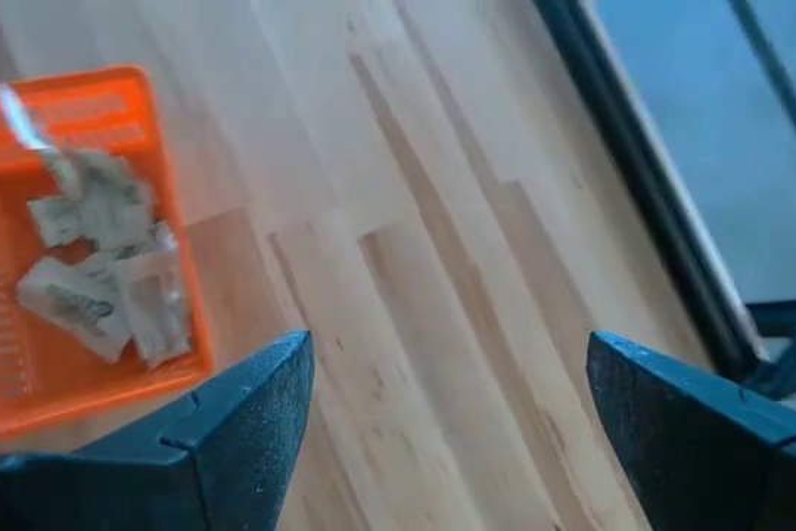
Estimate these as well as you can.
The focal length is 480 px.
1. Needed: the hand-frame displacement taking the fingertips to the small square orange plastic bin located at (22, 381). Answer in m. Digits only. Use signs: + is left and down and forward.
(0.208, 0.083, 0.109)
